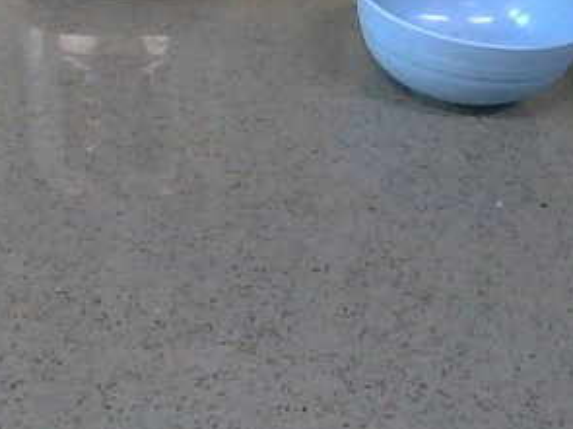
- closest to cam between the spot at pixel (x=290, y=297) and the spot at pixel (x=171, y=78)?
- The spot at pixel (x=290, y=297)
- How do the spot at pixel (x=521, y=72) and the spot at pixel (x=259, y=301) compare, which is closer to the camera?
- The spot at pixel (x=259, y=301)
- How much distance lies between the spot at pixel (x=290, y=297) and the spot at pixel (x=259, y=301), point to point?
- About 1.3cm
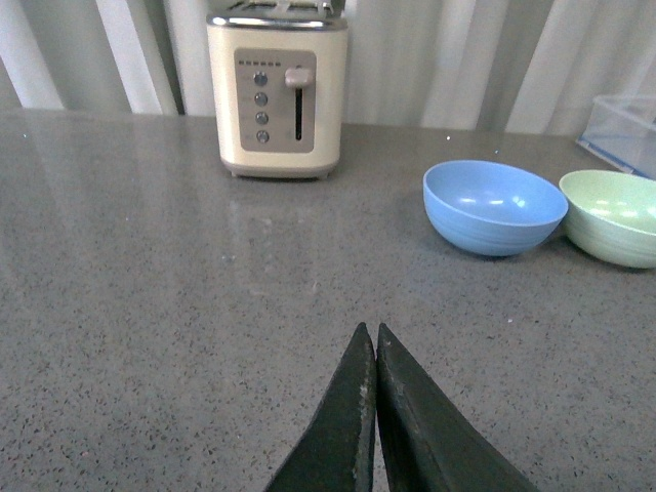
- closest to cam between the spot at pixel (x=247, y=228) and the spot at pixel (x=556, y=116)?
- The spot at pixel (x=247, y=228)
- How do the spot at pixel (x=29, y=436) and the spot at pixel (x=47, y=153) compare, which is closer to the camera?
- The spot at pixel (x=29, y=436)
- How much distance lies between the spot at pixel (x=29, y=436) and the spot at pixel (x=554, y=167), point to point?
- About 67.0cm
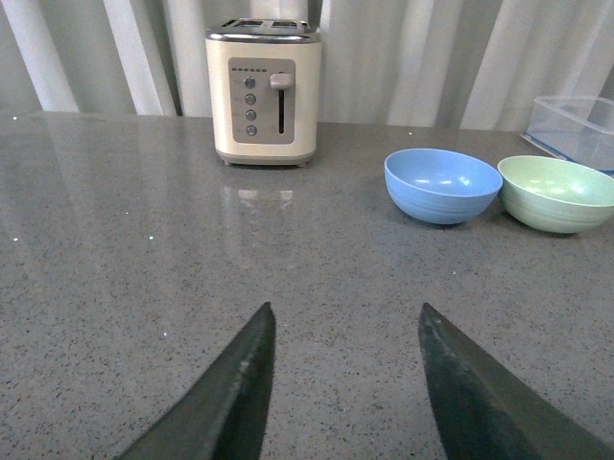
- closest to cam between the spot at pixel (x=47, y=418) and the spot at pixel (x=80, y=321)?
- The spot at pixel (x=47, y=418)
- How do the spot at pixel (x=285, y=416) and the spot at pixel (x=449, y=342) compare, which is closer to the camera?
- The spot at pixel (x=449, y=342)
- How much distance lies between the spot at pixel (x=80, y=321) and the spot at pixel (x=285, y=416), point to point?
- About 18.4cm
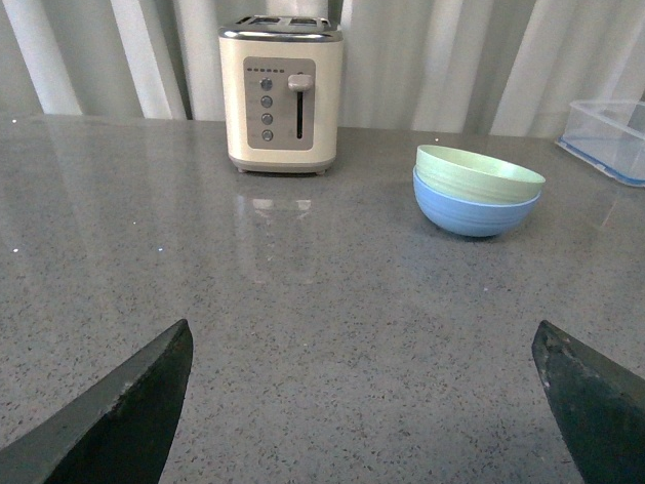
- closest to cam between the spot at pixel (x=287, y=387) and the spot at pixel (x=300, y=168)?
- The spot at pixel (x=287, y=387)
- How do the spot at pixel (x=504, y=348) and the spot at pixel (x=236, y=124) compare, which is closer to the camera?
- The spot at pixel (x=504, y=348)
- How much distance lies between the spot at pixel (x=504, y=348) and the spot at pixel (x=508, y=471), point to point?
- About 10.1cm
